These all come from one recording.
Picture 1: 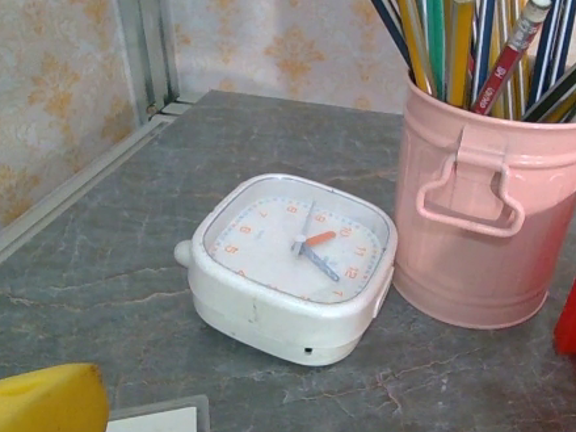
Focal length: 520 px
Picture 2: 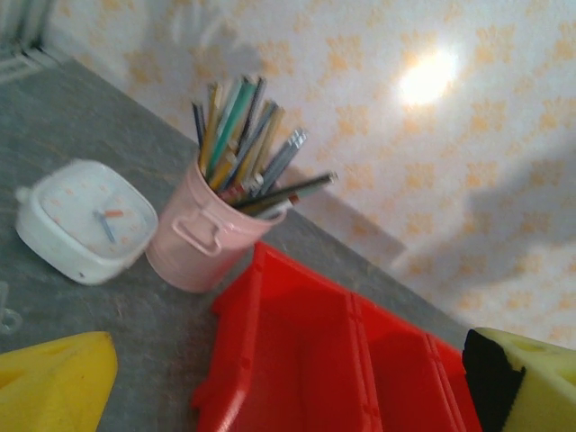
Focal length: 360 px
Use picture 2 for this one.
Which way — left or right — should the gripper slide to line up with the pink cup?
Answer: left
